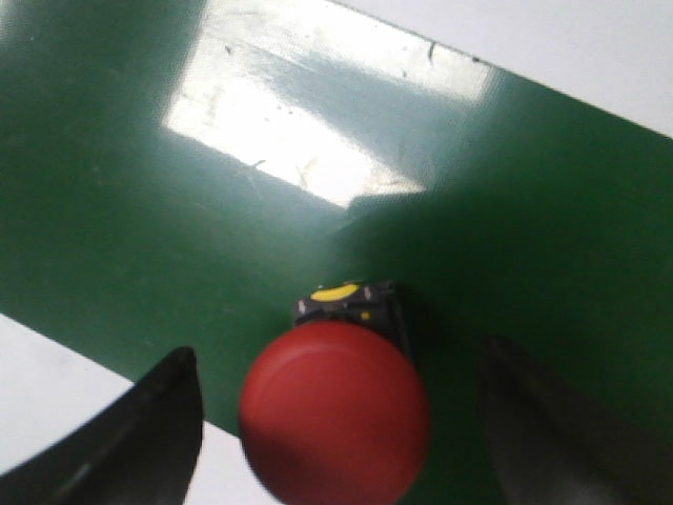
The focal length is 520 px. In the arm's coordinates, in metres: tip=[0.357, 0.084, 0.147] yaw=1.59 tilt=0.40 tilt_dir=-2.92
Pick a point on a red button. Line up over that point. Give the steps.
Red button: at (333, 412)
Where the gripper would land: (346, 382)
Gap right in the image ~ -0.002 m
Gap up in the image ~ -0.004 m
Image right, in the arm's axes = (cos(yaw), sin(yaw)) = (cos(1.59), sin(1.59)) = (-0.019, 1.000)
Image up, in the arm's axes = (-sin(yaw), cos(yaw)) = (-1.000, -0.019)
Move = gap right * image right + gap up * image up = -0.002 * (-0.019, 1.000) + (-0.004) * (-1.000, -0.019) = (0.004, -0.002) m
New position = tip + move = (0.357, 0.084) + (0.004, -0.002) = (0.361, 0.082) m
Length of the move = sqrt(0.004**2 + (-0.002)**2) = 0.004 m
Lined up to begin with (within 0.02 m)? 0.004 < 0.02, so yes
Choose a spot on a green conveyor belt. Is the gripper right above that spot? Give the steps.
Green conveyor belt: at (159, 209)
Where the gripper would land: (346, 382)
Gap right in the image ~ -0.070 m
Gap up in the image ~ 0.046 m
Image right, in the arm's axes = (cos(yaw), sin(yaw)) = (cos(1.59), sin(1.59)) = (-0.019, 1.000)
Image up, in the arm's axes = (-sin(yaw), cos(yaw)) = (-1.000, -0.019)
Move = gap right * image right + gap up * image up = -0.070 * (-0.019, 1.000) + 0.046 * (-1.000, -0.019) = (-0.045, -0.071) m
New position = tip + move = (0.357, 0.084) + (-0.045, -0.071) = (0.312, 0.013) m
Length of the move = sqrt((-0.045)**2 + (-0.071)**2) = 0.084 m
Lined up (within 0.02 m)? 0.084 >= 0.02, so no
